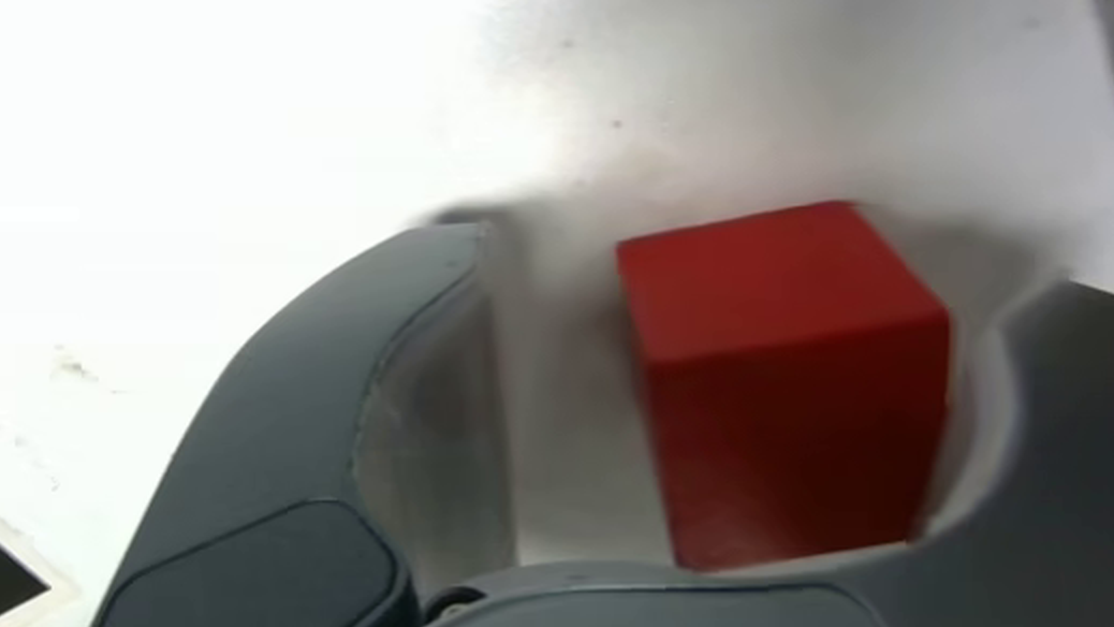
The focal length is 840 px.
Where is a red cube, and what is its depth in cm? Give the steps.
Pixel: (784, 376)
Edges: (647, 409), (951, 355)
Apparent size = √((951 - 647)² + (409 - 355)²) = 309 px
Actual size ≈ 4.0 cm
Depth = focal length · actual size / apparent size = 840 · 4.0 / 309 = 10.9 cm
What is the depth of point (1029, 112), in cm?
13.5
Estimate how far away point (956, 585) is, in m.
0.061
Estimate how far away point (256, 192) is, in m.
0.144
